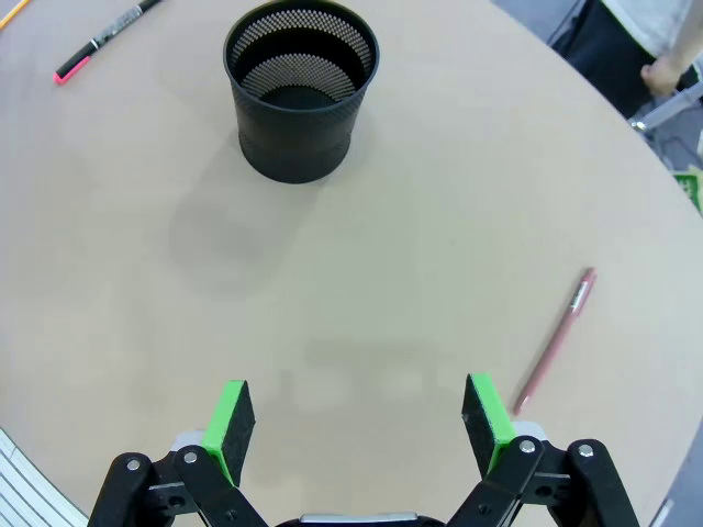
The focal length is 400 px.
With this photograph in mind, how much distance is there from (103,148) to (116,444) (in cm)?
22.0

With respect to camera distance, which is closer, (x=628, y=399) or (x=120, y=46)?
(x=120, y=46)

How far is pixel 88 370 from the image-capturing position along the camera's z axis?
23.3cm

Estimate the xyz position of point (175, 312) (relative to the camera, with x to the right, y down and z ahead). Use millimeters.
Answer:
(-119, 27, 250)

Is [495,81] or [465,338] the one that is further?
[495,81]

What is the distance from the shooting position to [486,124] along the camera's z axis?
309mm

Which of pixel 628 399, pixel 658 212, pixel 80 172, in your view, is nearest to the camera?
pixel 80 172

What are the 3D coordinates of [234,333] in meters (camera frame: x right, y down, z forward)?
(-0.077, 0.040, 0.254)

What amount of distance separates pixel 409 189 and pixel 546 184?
12.7cm

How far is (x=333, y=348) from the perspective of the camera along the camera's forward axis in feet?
0.86

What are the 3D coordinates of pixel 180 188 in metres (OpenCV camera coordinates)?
(-0.122, -0.060, 0.263)

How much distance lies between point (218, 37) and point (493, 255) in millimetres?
289

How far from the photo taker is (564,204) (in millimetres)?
310

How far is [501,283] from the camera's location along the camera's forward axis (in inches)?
11.38

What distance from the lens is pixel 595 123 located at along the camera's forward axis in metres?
0.33

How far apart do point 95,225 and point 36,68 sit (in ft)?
0.63

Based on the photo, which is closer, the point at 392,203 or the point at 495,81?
the point at 392,203

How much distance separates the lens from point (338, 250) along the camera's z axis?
0.27 metres

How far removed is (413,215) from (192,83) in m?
0.20

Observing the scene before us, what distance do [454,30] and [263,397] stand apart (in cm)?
35.6

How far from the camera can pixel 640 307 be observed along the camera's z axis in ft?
1.02

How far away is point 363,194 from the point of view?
0.28 metres

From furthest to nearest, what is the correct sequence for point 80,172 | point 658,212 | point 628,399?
point 658,212
point 628,399
point 80,172
